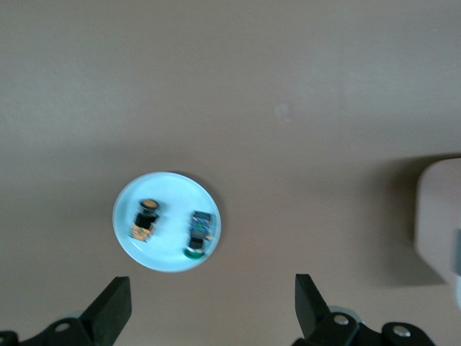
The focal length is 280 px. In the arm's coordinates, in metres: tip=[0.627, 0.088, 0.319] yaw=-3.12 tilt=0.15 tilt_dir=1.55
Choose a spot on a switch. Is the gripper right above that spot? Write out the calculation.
Switch: at (145, 220)
Where the gripper would land: (227, 167)
Error right in the picture ≈ -0.144 m
Error up in the picture ≈ -0.083 m
Picture right, in the arm's axes = (cos(yaw), sin(yaw)) = (cos(-3.12), sin(-3.12)) = (-1.000, -0.022)
Picture up, in the arm's axes = (-sin(yaw), cos(yaw)) = (0.022, -1.000)
Move = error right × picture right + error up × picture up = -0.144 × (-1.000, -0.022) + (-0.083) × (0.022, -1.000) = (0.142, 0.086) m
Target = tip + move = (0.627, 0.088) + (0.142, 0.086) = (0.769, 0.174) m
Distance to move = √(0.142² + 0.086²) = 0.166 m
Lined up (within 0.02 m)? 0.166 ≥ 0.02, so no
